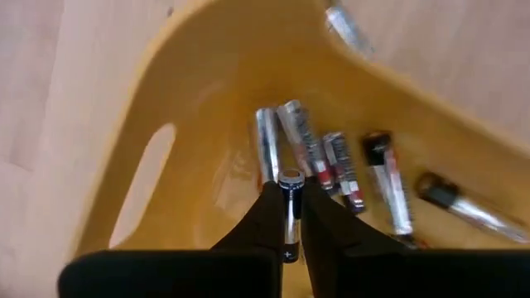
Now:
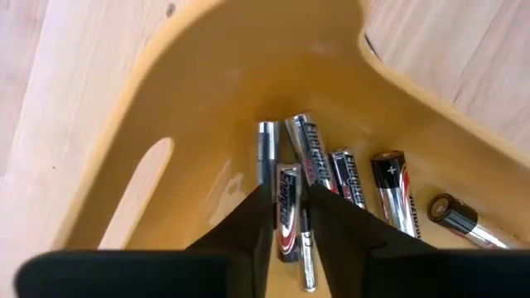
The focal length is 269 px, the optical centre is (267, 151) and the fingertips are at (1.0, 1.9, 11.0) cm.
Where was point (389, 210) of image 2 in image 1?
[379, 187]
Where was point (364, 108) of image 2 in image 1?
[350, 95]
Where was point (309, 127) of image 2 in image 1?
[299, 114]
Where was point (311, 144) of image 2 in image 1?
[300, 129]
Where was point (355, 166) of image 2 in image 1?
[346, 146]
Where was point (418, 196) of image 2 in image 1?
[406, 173]
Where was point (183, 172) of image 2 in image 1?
[187, 160]
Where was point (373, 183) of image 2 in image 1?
[364, 161]
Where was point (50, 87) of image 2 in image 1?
[69, 89]
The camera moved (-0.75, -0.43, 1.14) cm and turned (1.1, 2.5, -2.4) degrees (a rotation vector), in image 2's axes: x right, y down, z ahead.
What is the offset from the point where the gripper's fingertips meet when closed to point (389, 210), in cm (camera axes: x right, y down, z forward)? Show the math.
In image 1: (379, 187)
Lens distortion: small
Without the rotation = (379, 187) rotated by (-1.1, -2.5, 2.4) degrees = (364, 196)
Shift in x = 364 - 389 = -25 px
Pixels from centre = 364 - 267 = 97 px
Depth = (focal length * move right - pixels from centre * move ahead) / shift = (269 * (-0.75) - 97 * 1.14) / (-25) = (-201.75 - 110.58) / (-25) = -312.33 / (-25) = 12.5 cm
Right of the camera = (x - centre x) * depth / focal length = (389 - 267) * 12.5 / 269 = 5.7 cm
Down from the camera = (y - centre y) * depth / focal length = (210 - 151) * 12.5 / 269 = 2.7 cm
Offset = (right, down, depth) - fingertips = (5.7, 2.7, 12.5) - (1.0, 1.9, 11.0) = (4.7, 0.8, 1.5) cm
Between the fingers? maybe
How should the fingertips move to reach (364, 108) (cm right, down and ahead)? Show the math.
In image 1: (350, 95)
Lens distortion: small
Without the rotation = (350, 95) rotated by (-1.1, -2.5, 2.4) degrees = (339, 104)
Shift in x = 339 - 364 = -25 px
Pixels from centre = 339 - 267 = 72 px
Depth = (focal length * move right - pixels from centre * move ahead) / shift = (269 * (-0.75) - 72 * 1.14) / (-25) = (-201.75 - 82.08) / (-25) = -283.83 / (-25) = 11.4 cm
Right of the camera = (x - centre x) * depth / focal length = (364 - 267) * 11.4 / 269 = 4.1 cm
Down from the camera = (y - centre y) * depth / focal length = (108 - 151) * 11.4 / 269 = -1.8 cm
Offset = (right, down, depth) - fingertips = (4.1, -1.8, 11.4) - (1.0, 1.9, 11.0) = (3.1, -3.7, 0.4) cm
Between the fingers? no
